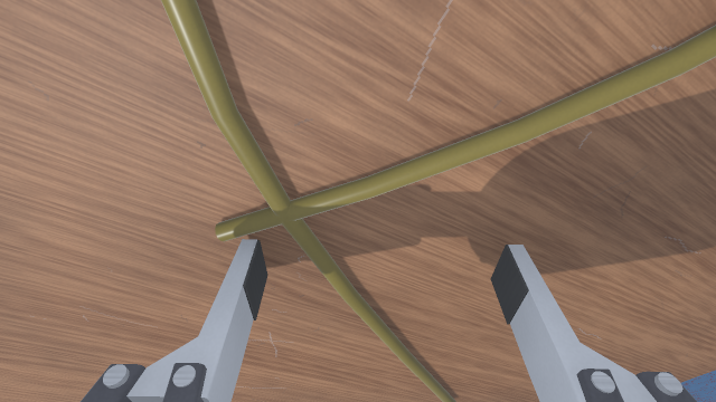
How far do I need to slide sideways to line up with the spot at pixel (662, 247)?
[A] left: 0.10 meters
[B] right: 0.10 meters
[B] right: 0.10 meters
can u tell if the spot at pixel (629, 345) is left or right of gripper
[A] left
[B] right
[B] right
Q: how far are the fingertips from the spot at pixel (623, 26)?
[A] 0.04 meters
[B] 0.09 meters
[B] 0.09 meters
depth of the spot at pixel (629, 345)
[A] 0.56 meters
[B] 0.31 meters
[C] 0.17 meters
[C] 0.17 meters
